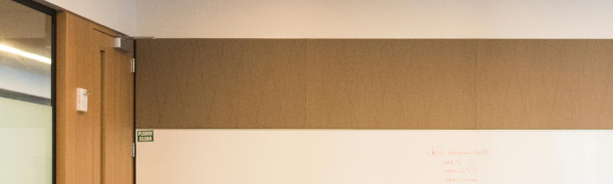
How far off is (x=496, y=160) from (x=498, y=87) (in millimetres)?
578

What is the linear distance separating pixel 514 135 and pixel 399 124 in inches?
36.2

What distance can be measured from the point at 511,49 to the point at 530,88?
35 cm

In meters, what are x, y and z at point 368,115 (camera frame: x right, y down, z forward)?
(0.50, 0.18, 7.50)

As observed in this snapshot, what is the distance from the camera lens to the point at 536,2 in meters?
7.35

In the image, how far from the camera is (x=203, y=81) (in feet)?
25.4

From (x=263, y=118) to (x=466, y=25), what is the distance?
1785mm

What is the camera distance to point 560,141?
23.7ft

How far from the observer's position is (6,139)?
6.15 meters

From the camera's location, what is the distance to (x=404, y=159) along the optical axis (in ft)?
24.3

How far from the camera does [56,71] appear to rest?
6763 mm

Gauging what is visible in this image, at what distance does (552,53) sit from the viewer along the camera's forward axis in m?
7.28

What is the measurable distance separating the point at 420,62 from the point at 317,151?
42.8 inches

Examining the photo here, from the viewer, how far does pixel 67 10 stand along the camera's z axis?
669 cm

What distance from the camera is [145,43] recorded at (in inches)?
309

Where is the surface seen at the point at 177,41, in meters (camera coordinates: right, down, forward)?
(-1.01, -0.40, 7.83)

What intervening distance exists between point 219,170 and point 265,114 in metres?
0.58

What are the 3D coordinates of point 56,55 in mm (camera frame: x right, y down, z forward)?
(-1665, -240, 6750)
